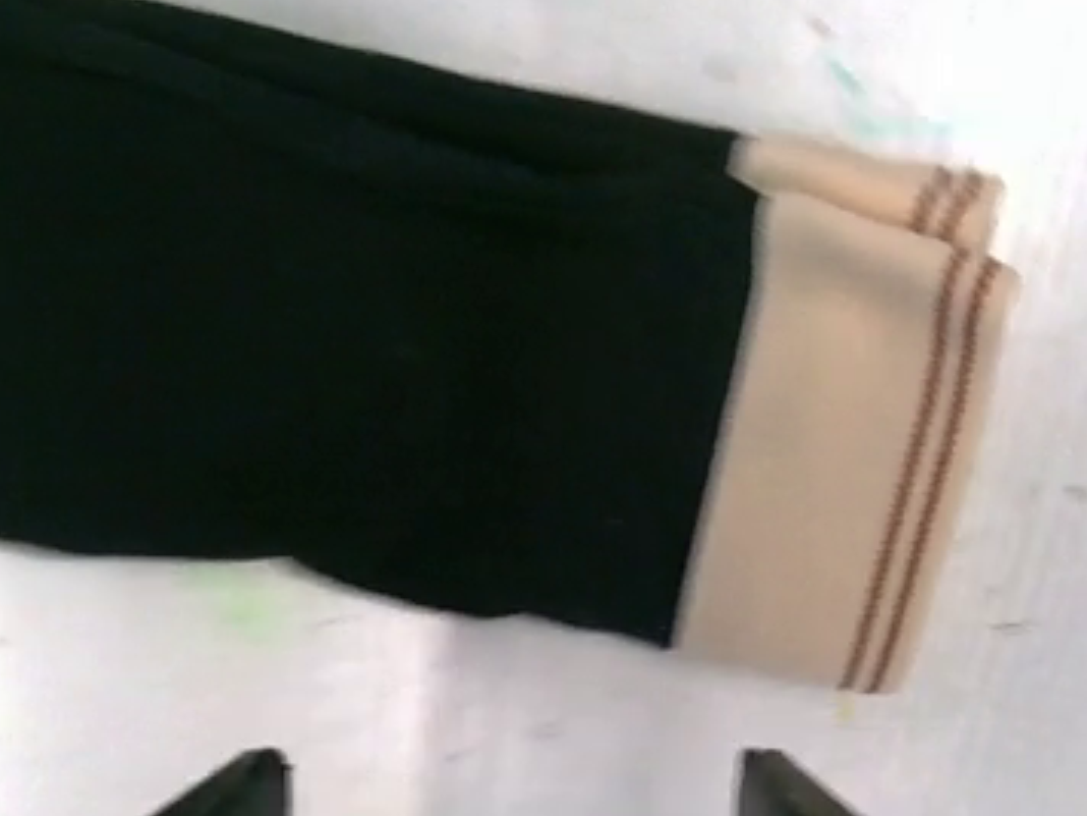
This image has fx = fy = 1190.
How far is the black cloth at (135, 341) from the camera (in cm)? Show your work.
Actual span ≈ 9.1 cm
Endpoints: (105, 554), (182, 9)
Apparent span = √((182 − 105)² + (554 − 9)²) = 550 px
Depth = focal length × actual span ÷ apparent span = 1190 × 9.1 ÷ 550 = 19.7 cm
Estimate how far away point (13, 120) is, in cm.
19.1
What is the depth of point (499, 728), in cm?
21.3
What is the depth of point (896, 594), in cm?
20.1
